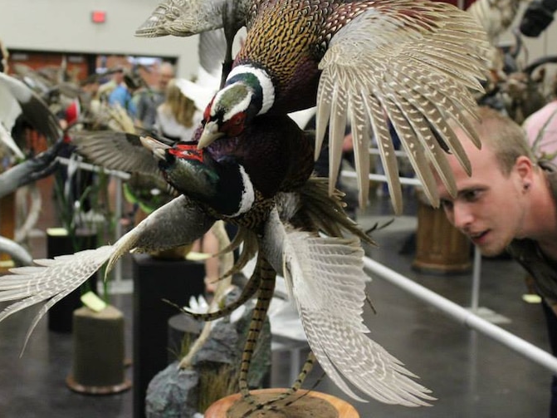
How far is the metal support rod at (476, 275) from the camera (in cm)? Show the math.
Edges: (478, 247), (474, 312)
Real size ≈ 38.1 cm
Apparent size = √((478 − 474)² + (312 − 247)²) = 65 px
Focal length ≈ 710 px
Depth = focal length × real size / apparent size = 710 × 38.1 / 65 = 416.2 cm
